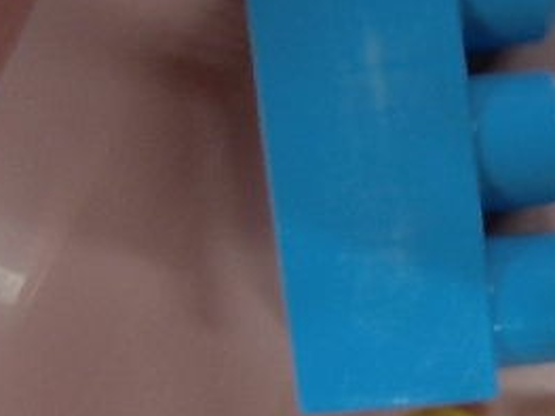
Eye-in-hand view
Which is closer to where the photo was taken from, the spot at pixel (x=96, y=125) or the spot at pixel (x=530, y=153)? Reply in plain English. The spot at pixel (x=530, y=153), by the look of it.
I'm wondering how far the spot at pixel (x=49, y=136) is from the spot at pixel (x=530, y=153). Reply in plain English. About 4.5 inches, straight-line.
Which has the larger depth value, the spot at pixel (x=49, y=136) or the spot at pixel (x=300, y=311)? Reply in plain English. The spot at pixel (x=49, y=136) is further away.
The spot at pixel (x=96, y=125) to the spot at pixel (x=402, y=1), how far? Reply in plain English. It's about 3.4 inches.
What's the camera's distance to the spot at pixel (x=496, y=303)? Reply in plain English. I'd estimate 7.5 inches.
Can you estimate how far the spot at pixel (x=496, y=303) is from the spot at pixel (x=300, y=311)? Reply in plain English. Around 1.5 inches, point to point.
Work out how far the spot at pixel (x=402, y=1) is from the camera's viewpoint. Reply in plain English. Depth: 7.4 inches.
